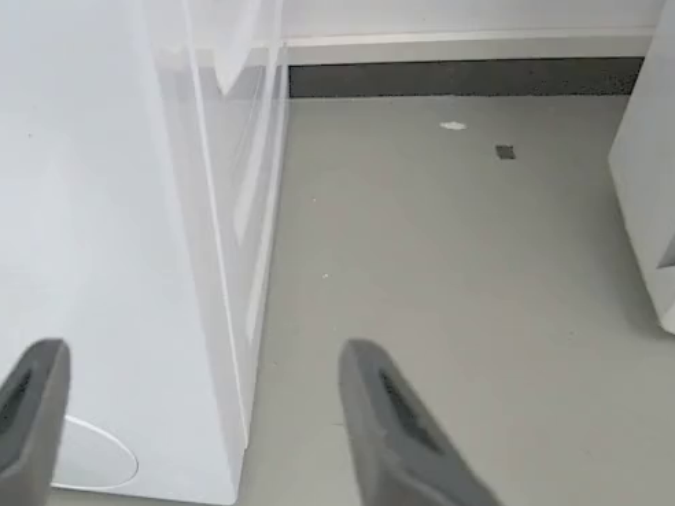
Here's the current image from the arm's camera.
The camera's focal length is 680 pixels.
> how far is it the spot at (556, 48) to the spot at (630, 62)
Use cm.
roughly 7.6 cm
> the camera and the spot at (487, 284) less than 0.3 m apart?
no
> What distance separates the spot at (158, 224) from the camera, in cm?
The depth is 24.4 cm.
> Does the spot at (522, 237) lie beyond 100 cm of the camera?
no
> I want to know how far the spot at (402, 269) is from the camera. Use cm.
It's roughly 63.3 cm from the lens.
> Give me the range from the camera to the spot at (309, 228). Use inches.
It's 26.3 in away.
